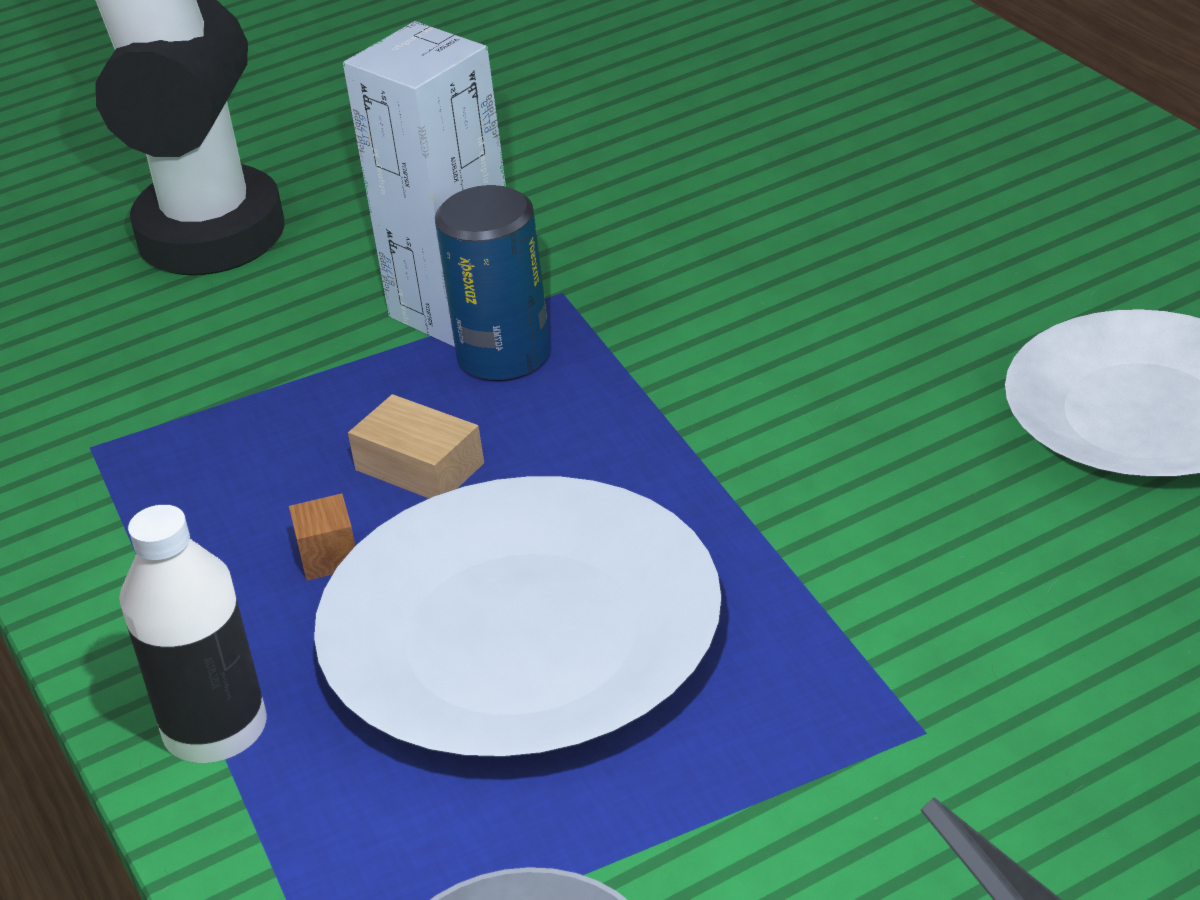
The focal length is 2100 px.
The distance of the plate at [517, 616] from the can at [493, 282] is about 0.25 m.
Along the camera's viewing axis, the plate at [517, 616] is 1.25 m out.
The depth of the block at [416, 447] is 1.35 m.
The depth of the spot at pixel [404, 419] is 1.37 m.
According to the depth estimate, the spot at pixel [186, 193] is 1.57 m from the camera.
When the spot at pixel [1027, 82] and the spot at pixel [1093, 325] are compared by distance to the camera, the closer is the spot at pixel [1093, 325].
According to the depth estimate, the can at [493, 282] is 1.39 m from the camera.
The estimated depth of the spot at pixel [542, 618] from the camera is 1.25 m.
